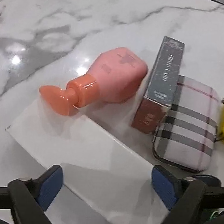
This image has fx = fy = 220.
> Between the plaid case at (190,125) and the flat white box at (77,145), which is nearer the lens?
The flat white box.
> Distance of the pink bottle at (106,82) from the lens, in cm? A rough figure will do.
19 centimetres.
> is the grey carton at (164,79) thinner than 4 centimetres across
Yes.
